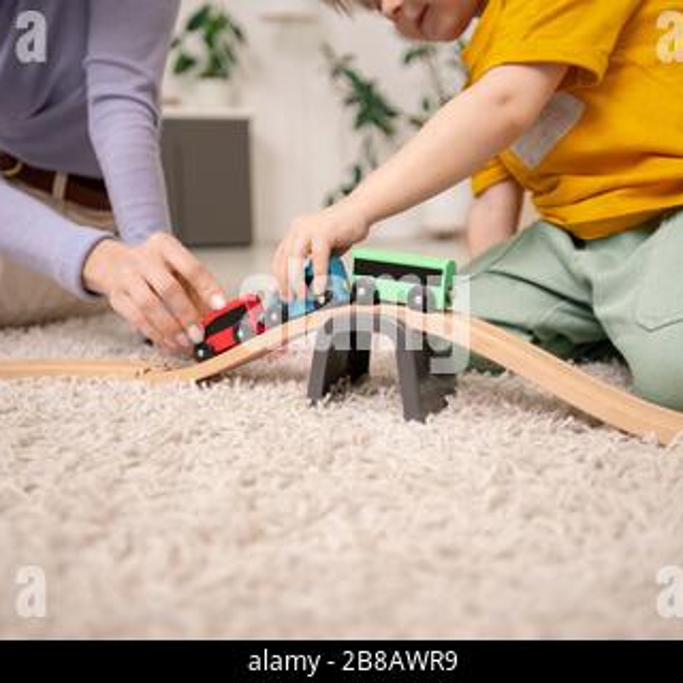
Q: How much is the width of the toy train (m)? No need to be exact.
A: around 0.03 metres
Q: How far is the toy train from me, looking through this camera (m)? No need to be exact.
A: around 0.68 metres
